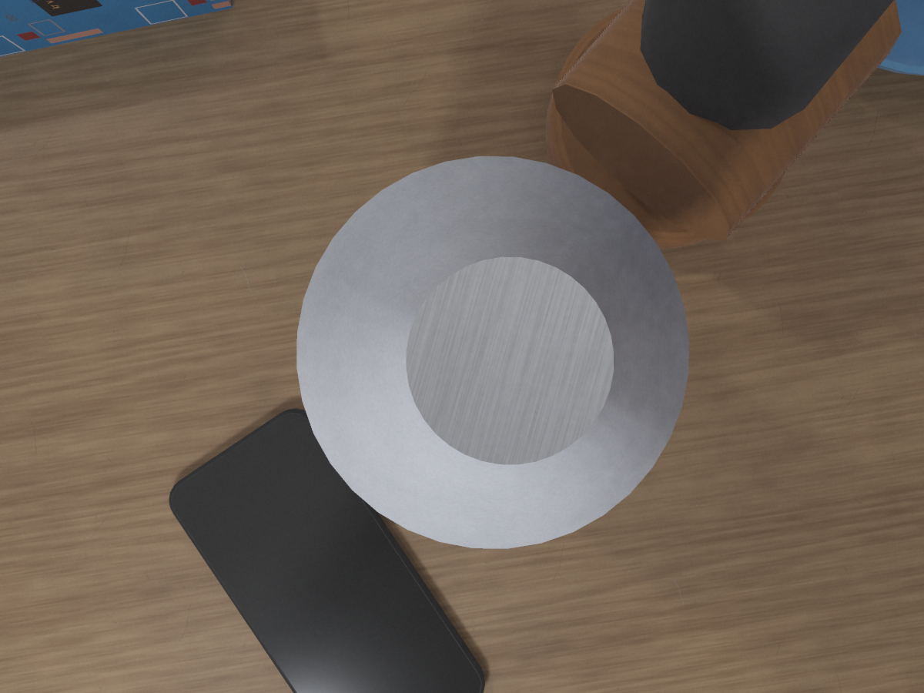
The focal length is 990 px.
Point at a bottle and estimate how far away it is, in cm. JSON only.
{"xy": [493, 352], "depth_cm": 14.2}
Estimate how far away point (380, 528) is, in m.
0.446
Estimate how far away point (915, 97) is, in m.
0.452
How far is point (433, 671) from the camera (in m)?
0.446
